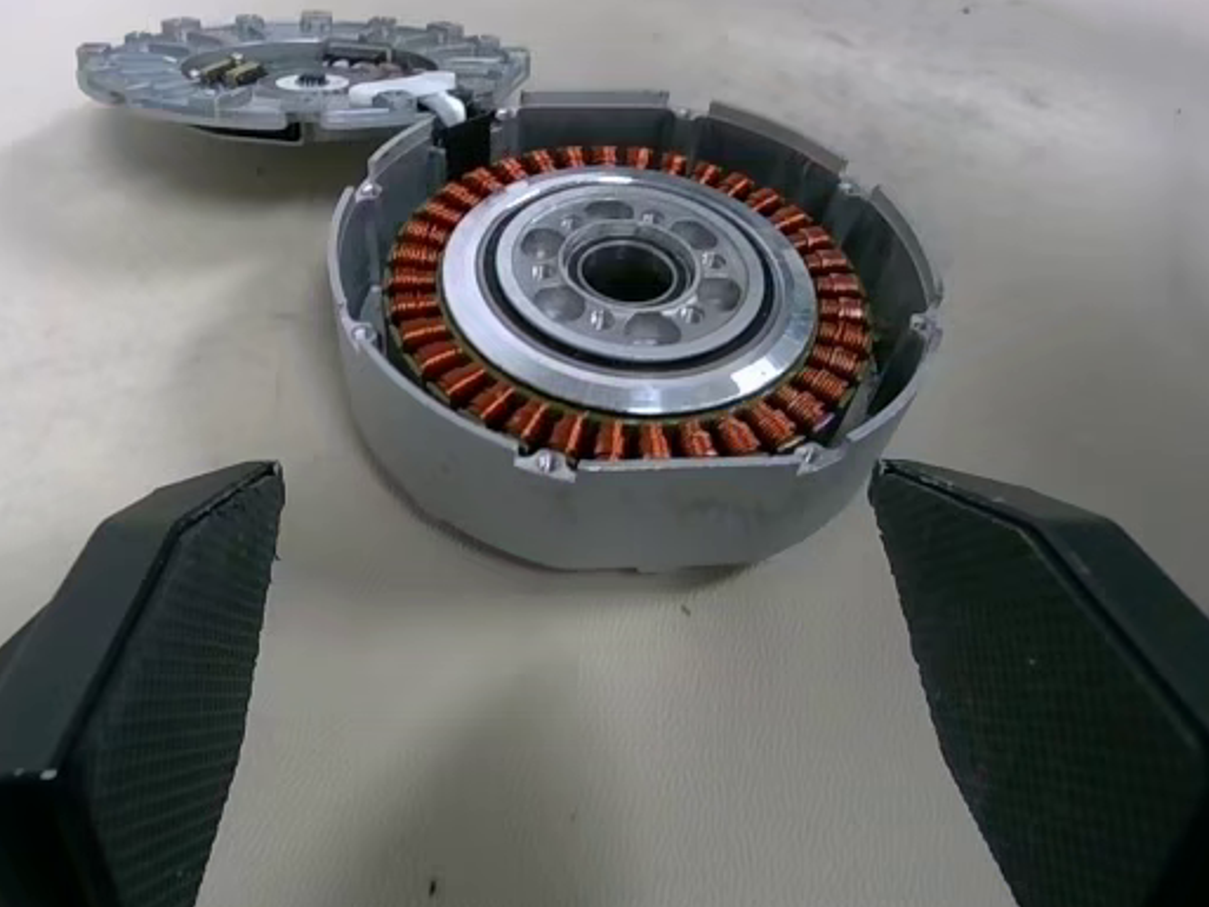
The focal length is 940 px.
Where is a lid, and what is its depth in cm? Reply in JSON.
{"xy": [338, 93], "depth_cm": 16.6}
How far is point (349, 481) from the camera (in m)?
0.141
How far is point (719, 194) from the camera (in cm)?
15.7
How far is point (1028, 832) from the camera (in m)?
0.073
